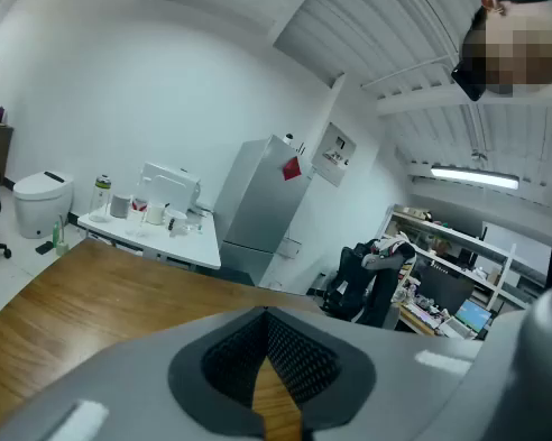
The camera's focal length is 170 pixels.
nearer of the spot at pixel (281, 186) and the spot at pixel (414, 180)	the spot at pixel (281, 186)
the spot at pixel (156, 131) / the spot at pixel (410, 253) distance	230 cm
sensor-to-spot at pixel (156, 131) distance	127 cm
